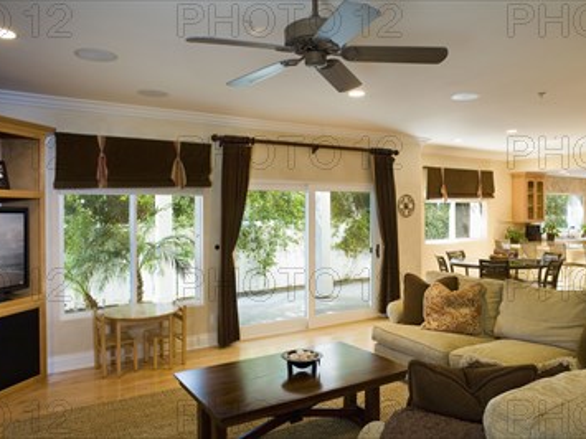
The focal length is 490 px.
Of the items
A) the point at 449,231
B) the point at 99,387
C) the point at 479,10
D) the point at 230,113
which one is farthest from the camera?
the point at 449,231

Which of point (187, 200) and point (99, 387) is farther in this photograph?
point (187, 200)

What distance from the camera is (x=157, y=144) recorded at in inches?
199

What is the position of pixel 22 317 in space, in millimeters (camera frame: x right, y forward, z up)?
(-2215, 4275, -810)

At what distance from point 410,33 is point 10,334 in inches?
150

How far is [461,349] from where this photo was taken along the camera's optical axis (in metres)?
3.43

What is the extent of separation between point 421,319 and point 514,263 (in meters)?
2.24

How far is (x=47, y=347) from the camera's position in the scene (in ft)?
15.3

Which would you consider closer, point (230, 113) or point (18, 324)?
point (18, 324)

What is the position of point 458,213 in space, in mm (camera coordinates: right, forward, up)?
(2896, 8350, 102)

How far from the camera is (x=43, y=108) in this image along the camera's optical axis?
4.67 meters

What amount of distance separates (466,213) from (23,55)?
7061 mm

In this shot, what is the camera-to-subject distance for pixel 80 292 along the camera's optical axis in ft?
16.1

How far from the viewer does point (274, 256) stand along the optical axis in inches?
232

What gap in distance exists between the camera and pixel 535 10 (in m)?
2.52

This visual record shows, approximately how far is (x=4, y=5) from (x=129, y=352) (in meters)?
3.28

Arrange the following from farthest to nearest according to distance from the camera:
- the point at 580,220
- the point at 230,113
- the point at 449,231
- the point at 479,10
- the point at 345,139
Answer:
the point at 580,220 → the point at 449,231 → the point at 345,139 → the point at 230,113 → the point at 479,10

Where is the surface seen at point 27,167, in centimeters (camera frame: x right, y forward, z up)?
(-228, 448, 45)

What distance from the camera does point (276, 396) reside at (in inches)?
107

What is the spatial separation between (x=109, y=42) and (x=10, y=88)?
1695mm

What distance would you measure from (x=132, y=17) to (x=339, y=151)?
147 inches

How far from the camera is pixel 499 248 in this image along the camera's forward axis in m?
8.46
